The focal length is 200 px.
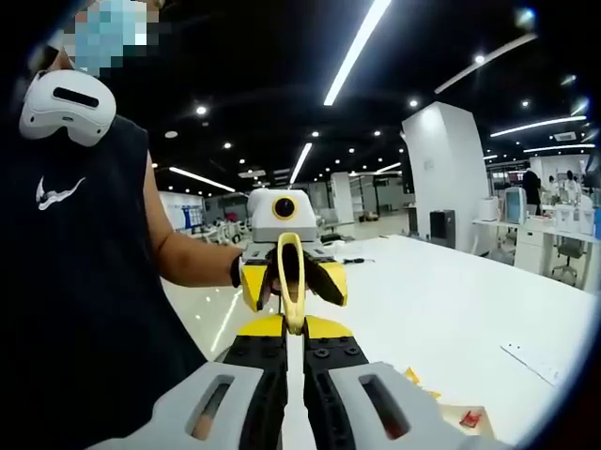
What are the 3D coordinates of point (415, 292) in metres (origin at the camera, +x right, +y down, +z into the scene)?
(0.506, 0.270, 0.706)

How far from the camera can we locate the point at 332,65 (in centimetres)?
175.6

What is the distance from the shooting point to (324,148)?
480.2cm

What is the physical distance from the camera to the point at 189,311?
2.654m

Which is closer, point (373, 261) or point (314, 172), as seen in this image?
point (373, 261)

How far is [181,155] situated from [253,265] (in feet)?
15.334

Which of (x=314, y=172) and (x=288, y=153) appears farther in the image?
(x=314, y=172)

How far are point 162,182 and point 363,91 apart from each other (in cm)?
525.5

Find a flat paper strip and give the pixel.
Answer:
(531,358)

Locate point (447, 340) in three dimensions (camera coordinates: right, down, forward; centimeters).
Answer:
(42.7, 31.8, 37.0)

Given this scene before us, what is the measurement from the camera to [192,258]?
1.054 feet

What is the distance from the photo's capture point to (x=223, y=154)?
4225 mm

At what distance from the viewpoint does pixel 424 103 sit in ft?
7.488

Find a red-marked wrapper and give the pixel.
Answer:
(467, 419)

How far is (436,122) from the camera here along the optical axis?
6.906 ft

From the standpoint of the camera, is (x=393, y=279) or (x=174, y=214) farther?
(x=174, y=214)

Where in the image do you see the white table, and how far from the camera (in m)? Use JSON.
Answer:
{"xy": [451, 300], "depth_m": 0.551}

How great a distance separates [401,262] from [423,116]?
2.758m

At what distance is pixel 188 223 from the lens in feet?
17.103

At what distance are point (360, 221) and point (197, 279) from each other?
547.1 centimetres
